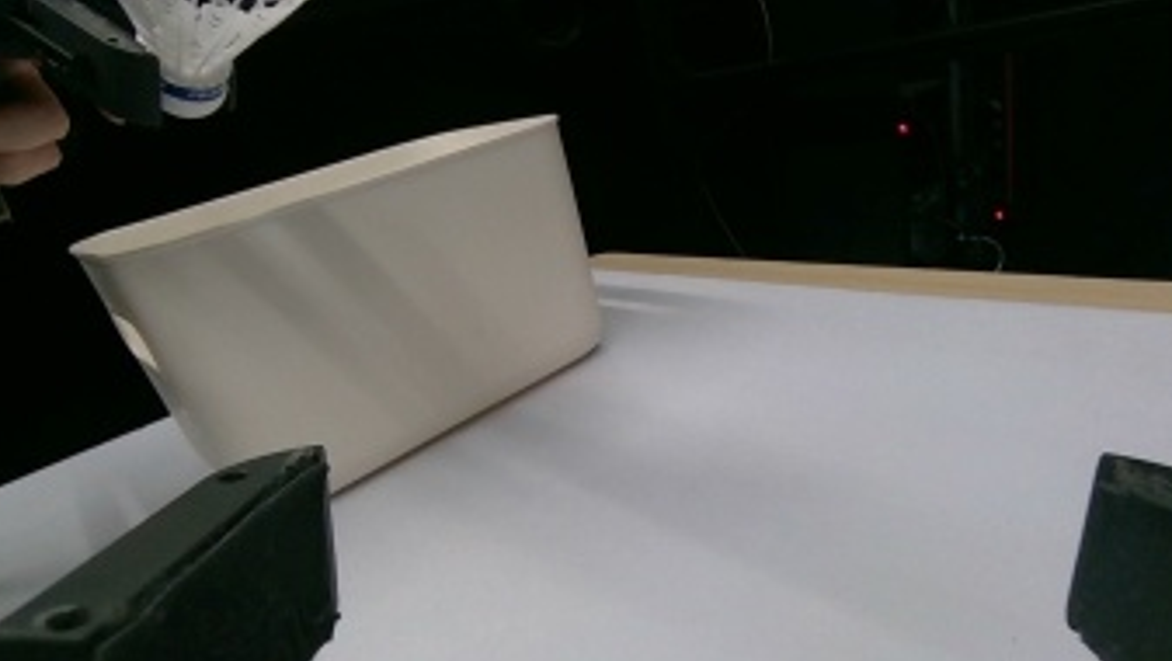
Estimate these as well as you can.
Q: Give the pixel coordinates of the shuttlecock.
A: (210,40)
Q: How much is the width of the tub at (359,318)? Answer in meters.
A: 0.244 m
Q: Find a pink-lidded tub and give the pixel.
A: I can't find the pink-lidded tub in this picture.
